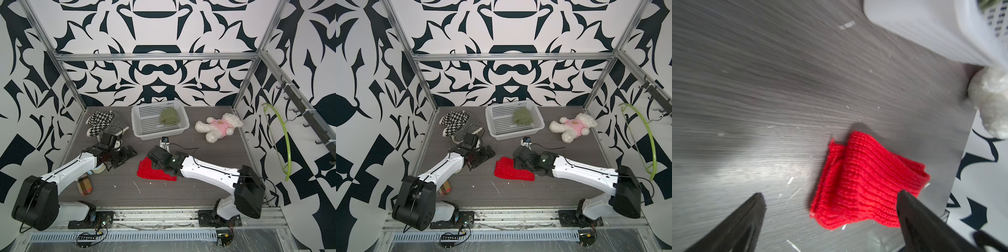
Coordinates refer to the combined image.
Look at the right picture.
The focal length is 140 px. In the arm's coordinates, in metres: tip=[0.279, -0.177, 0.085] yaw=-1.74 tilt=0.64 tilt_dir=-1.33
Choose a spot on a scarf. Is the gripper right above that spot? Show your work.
Scarf: at (864, 185)
Where the gripper would land: (790, 159)
Gap right in the image ≈ 0.074 m
Gap up in the image ≈ -0.037 m
Image right, in the arm's axes = (cos(yaw), sin(yaw)) = (cos(-1.74), sin(-1.74)) = (-0.168, -0.986)
Image up, in the arm's axes = (-sin(yaw), cos(yaw)) = (0.986, -0.168)
Move = gap right × image right + gap up × image up = 0.074 × (-0.168, -0.986) + (-0.037) × (0.986, -0.168) = (-0.049, -0.067) m
New position = tip + move = (0.279, -0.177) + (-0.049, -0.067) = (0.230, -0.244) m
Distance to move = √((-0.049)² + (-0.067)²) = 0.083 m
Lined up (within 0.02 m)? 0.083 ≥ 0.02, so no
